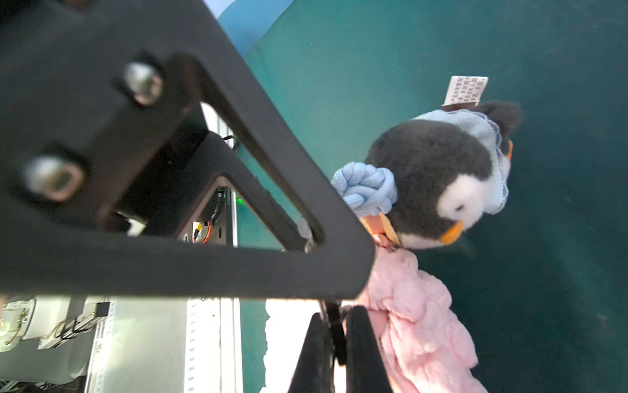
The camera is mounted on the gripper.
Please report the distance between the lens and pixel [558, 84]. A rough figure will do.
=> Around 0.17 metres.
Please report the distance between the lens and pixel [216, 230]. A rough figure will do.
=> Approximately 0.41 metres.
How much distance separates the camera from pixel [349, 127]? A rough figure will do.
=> It's about 0.29 metres away.
